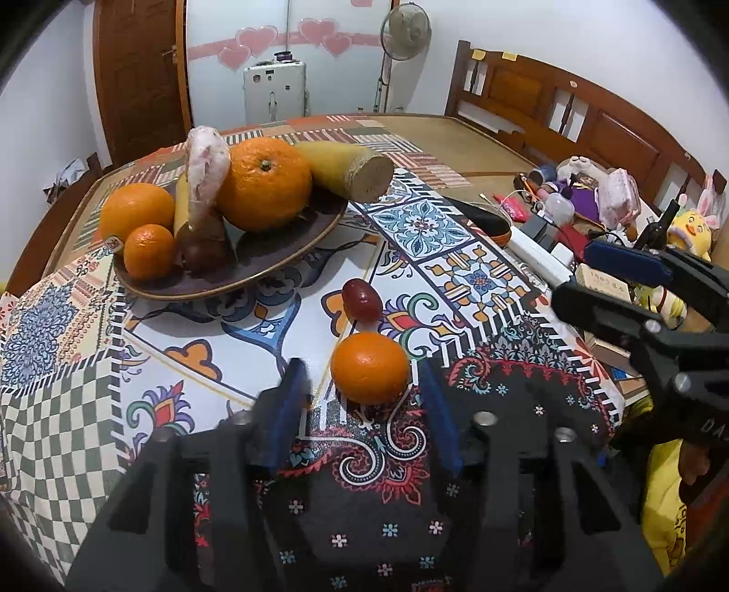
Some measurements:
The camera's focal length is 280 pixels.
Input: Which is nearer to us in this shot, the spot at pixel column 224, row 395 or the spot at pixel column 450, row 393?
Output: spot at pixel column 450, row 393
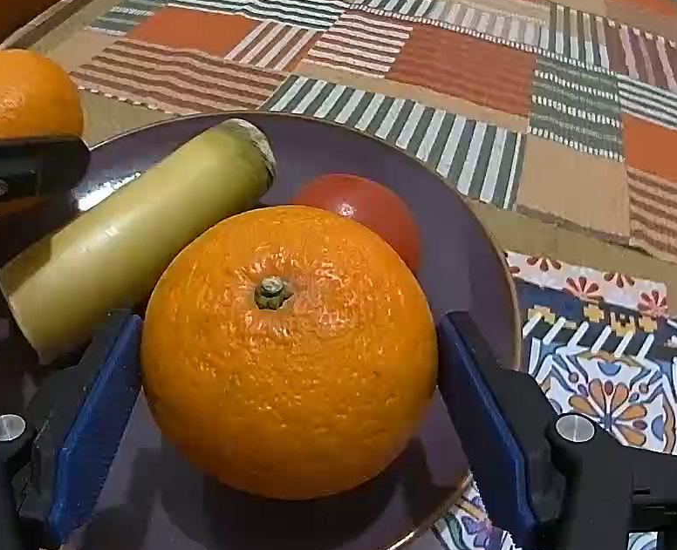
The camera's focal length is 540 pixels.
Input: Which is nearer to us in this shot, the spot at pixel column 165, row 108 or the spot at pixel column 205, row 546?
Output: spot at pixel column 205, row 546
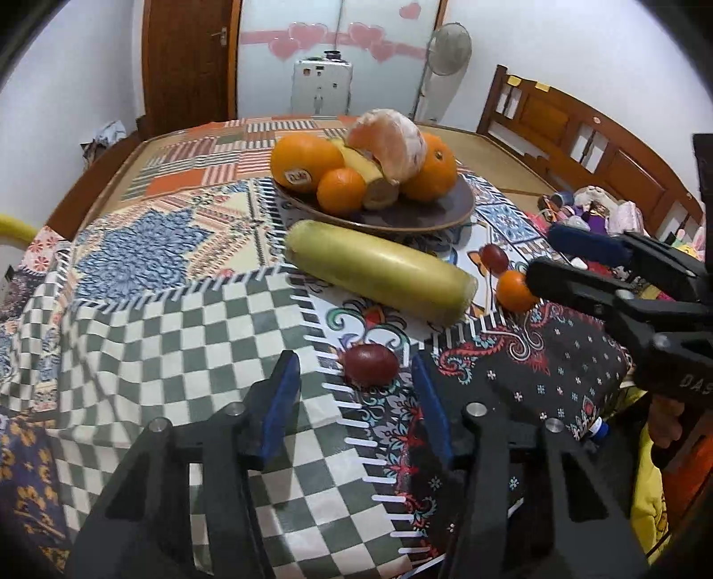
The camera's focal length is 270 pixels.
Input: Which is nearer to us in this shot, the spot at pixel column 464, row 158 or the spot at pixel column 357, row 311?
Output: spot at pixel column 357, row 311
